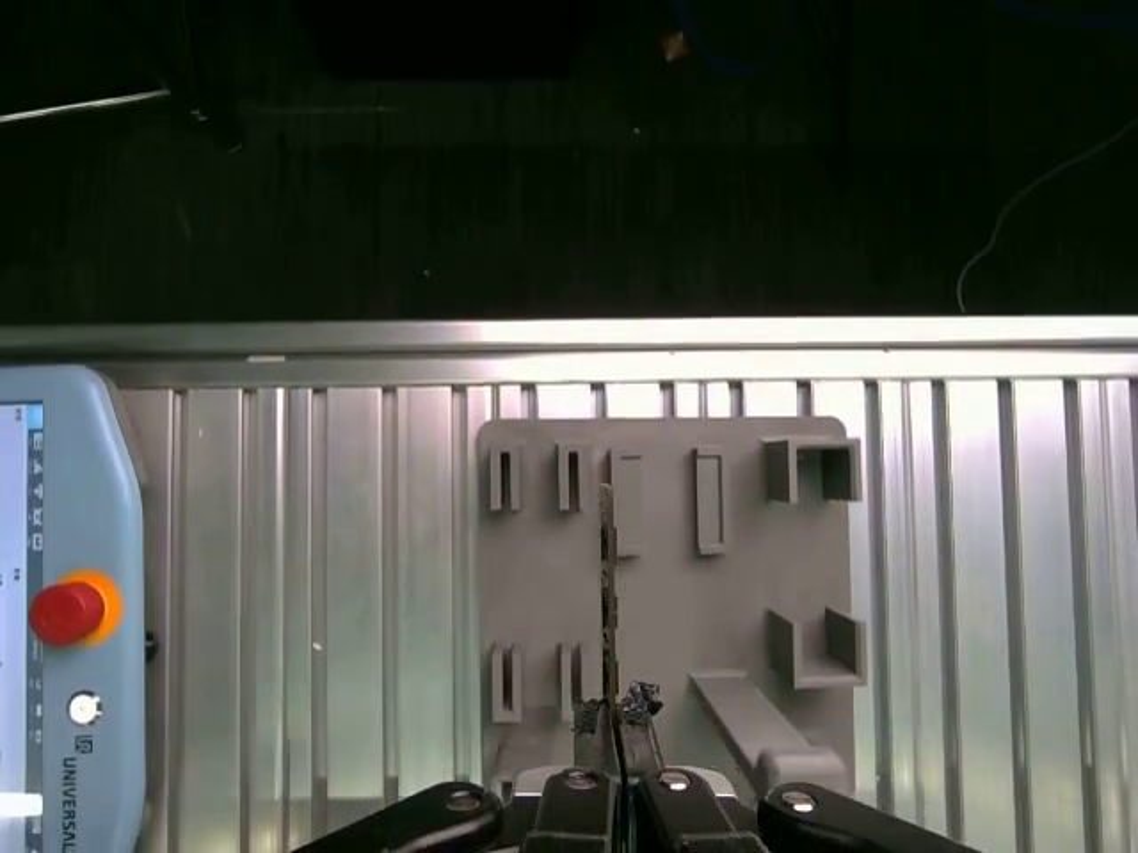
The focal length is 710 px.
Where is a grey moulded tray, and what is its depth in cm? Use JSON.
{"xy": [747, 535], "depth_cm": 39.2}
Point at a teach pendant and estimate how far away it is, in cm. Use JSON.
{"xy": [63, 606], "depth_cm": 33.2}
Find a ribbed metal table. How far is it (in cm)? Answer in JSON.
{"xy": [996, 589], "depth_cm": 40.2}
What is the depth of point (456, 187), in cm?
121.0
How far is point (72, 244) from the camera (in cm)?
120.4
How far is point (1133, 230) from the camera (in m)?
1.242
